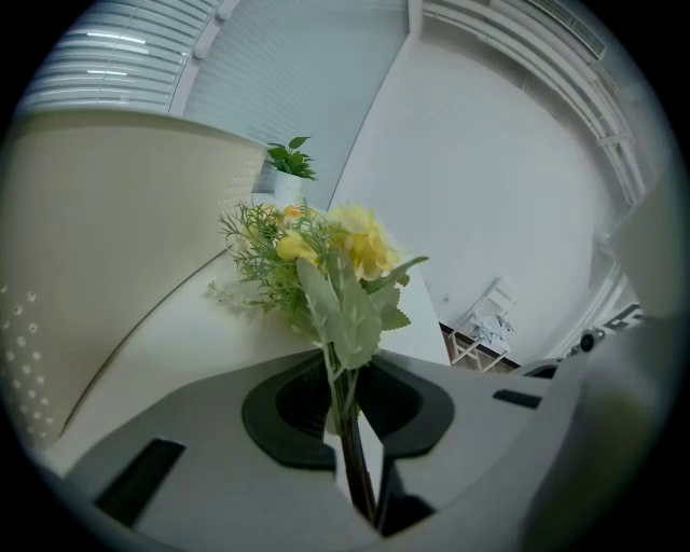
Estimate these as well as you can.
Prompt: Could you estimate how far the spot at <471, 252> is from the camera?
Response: 121.8 cm

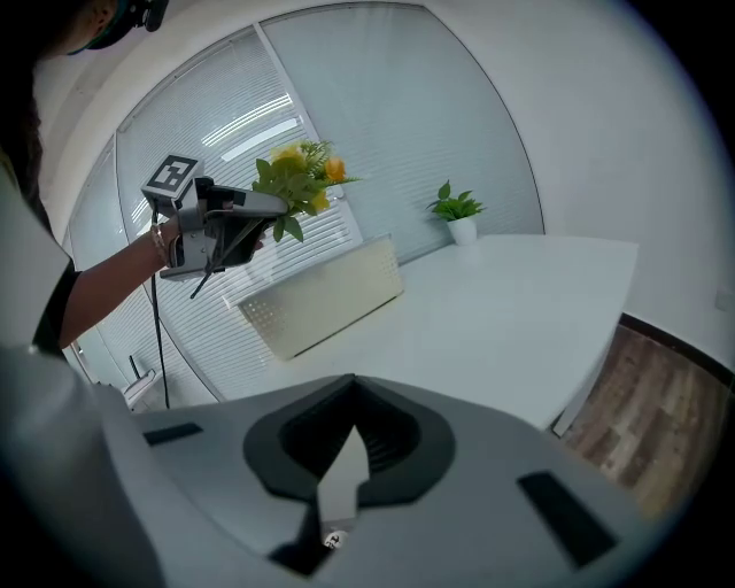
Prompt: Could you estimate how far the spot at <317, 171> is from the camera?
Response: 21.4 cm

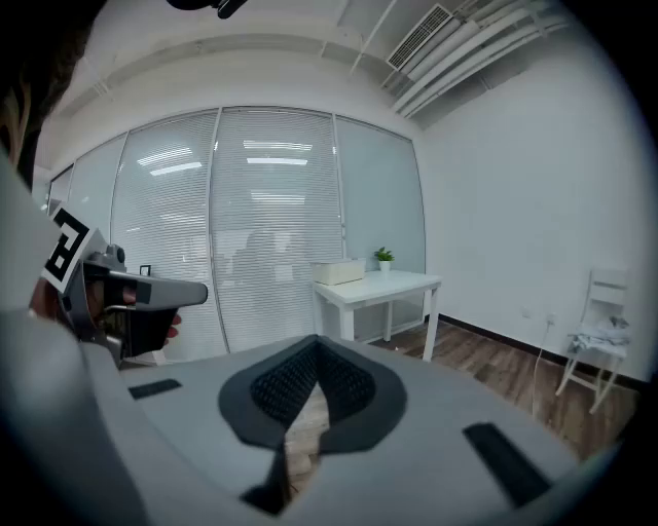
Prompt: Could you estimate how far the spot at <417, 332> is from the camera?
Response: 153.5 cm

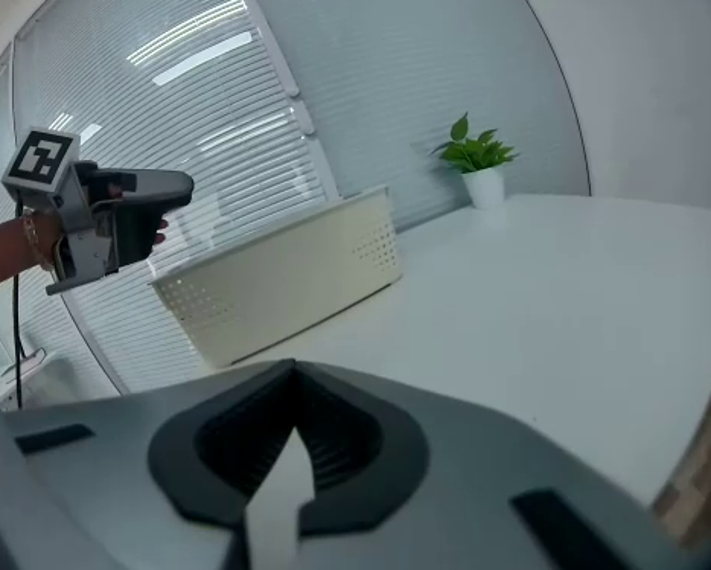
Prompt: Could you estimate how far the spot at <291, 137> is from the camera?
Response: 48.9 cm

